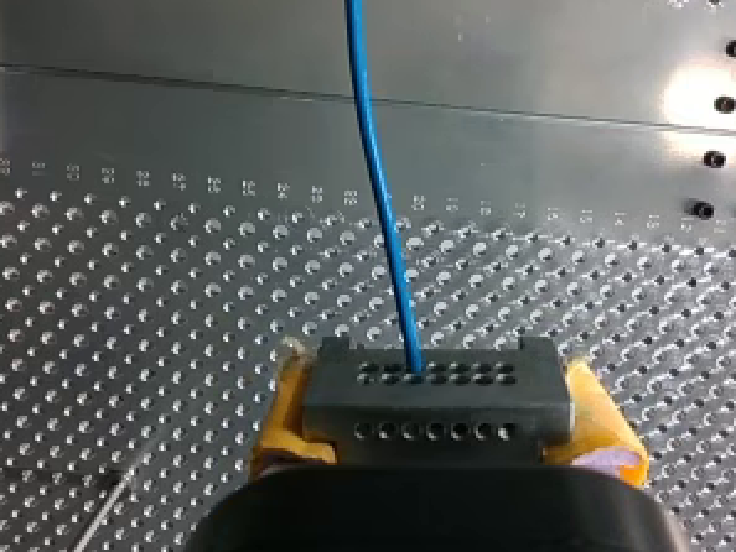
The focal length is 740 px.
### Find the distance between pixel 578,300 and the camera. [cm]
44.9 cm

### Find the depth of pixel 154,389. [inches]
19.1 in

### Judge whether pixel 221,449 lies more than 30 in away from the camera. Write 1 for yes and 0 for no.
0

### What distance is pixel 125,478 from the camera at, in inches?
19.9 in

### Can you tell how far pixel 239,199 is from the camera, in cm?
44.4 cm

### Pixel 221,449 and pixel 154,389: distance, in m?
0.058 m

